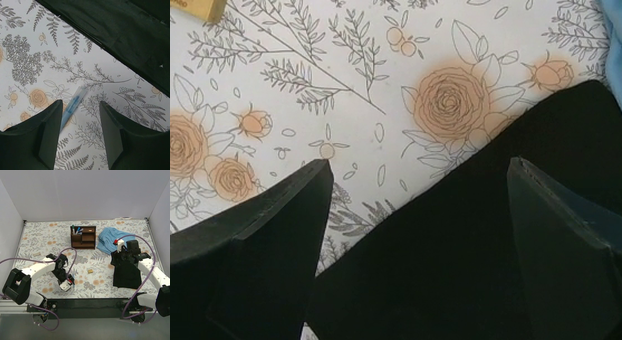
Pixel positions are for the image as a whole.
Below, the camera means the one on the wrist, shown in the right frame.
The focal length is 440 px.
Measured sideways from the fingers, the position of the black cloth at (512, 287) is 2 inches right.
